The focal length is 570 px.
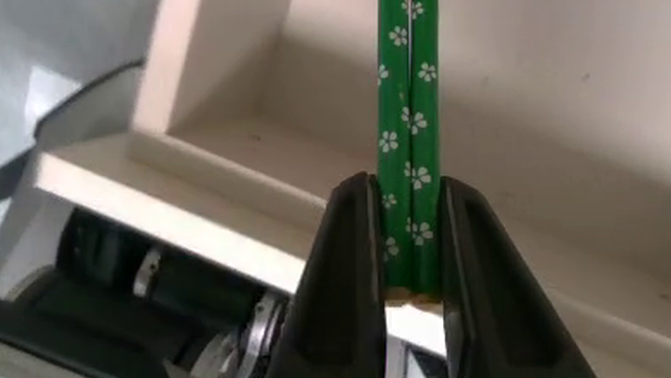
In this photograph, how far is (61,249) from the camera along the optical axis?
26.00 inches

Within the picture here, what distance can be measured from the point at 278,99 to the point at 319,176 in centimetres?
11.3

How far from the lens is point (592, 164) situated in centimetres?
39.9

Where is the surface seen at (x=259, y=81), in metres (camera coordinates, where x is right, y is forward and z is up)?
(-0.054, 0.406, 0.075)

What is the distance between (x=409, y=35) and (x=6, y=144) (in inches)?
38.00

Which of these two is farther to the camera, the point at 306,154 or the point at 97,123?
the point at 97,123

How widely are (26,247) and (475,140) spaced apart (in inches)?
21.44

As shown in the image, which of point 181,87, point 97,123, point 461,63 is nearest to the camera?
point 181,87

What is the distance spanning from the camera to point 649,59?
373 mm

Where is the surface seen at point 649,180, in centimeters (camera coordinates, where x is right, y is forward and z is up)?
(22.4, 39.3, 0.6)

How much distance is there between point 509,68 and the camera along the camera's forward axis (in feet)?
1.296

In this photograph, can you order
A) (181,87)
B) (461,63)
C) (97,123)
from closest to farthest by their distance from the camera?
(181,87), (461,63), (97,123)

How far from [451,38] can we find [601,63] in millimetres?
104

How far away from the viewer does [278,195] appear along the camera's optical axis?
0.276 metres

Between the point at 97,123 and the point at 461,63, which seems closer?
the point at 461,63

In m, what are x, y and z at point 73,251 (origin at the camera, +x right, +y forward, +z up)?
(-0.301, 0.662, -0.072)

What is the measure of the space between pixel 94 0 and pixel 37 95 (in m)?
0.183

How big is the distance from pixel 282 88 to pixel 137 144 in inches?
5.89

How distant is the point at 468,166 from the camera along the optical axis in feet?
1.362

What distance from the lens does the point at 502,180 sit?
411 mm

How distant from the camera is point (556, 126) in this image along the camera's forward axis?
1.305 ft

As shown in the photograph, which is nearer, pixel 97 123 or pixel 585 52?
pixel 585 52

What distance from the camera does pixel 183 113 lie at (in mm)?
316
